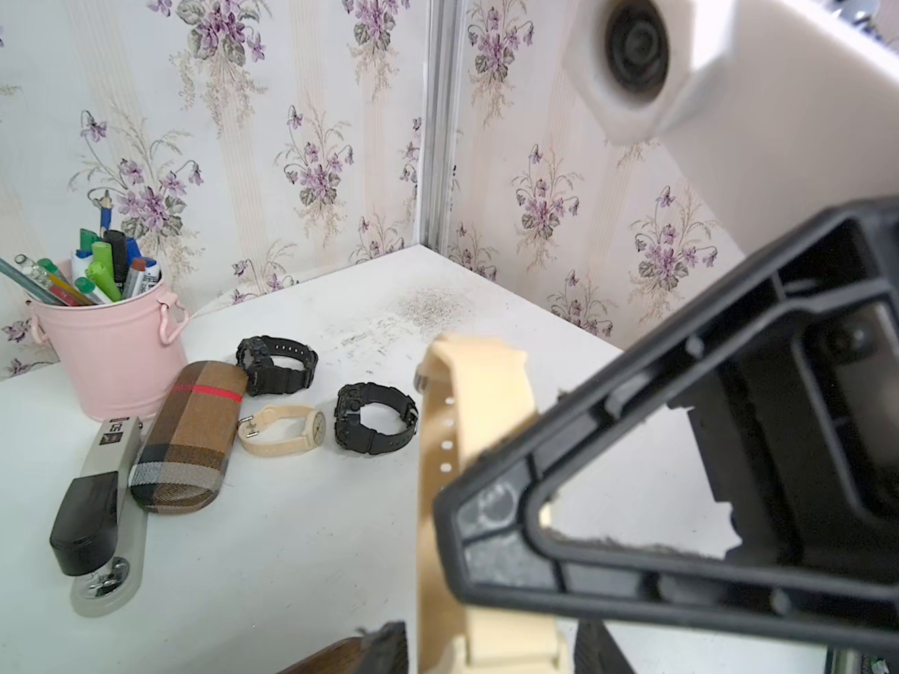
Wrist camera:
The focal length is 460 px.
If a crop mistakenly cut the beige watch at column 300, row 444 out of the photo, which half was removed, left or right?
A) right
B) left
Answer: B)
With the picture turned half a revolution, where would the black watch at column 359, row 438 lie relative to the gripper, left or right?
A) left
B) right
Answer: B)
